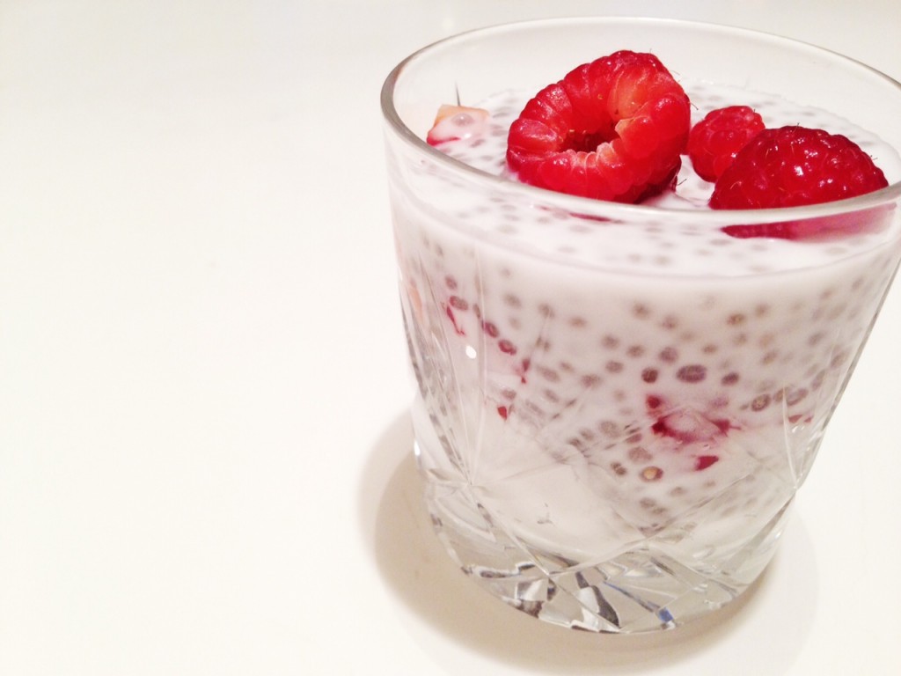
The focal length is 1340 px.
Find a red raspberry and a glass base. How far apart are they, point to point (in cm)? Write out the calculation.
Red raspberry: at (604, 130), depth ≈ 18.6 cm
Glass base: at (589, 580), depth ≈ 19.2 cm
Gap across the image ≈ 6.4 cm
Depth gap = 19.2 - 18.6 = 0.6 cm
Total distance = √(gap across the image² + depth gap²) = √(6.4² + 0.6²) = 6.4 cm
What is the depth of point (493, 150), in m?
0.20
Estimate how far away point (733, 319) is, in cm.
16.2
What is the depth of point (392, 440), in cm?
23.1
